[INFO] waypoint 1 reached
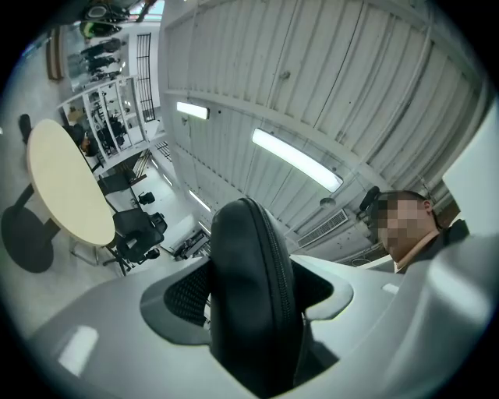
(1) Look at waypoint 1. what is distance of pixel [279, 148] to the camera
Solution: Roughly 1.33 m from the viewpoint.
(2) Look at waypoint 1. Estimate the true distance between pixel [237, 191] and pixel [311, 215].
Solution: The distance is about 1.82 m.
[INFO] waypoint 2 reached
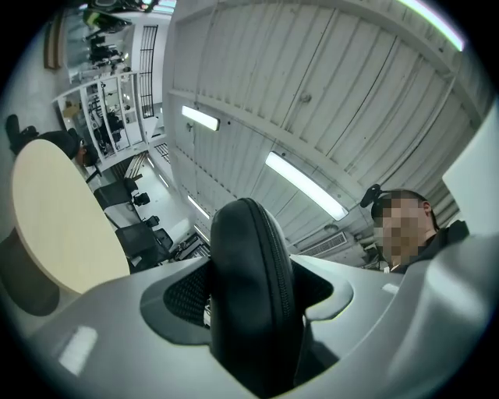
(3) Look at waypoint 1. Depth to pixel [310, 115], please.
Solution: Around 1.17 m.
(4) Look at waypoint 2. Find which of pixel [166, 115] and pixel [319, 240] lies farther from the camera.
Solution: Pixel [166, 115] is further.
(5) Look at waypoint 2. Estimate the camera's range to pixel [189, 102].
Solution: I'd say 2.18 m.
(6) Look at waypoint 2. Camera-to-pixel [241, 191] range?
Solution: Depth: 2.82 m.
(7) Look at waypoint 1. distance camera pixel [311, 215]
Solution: Estimated at 2.03 m.
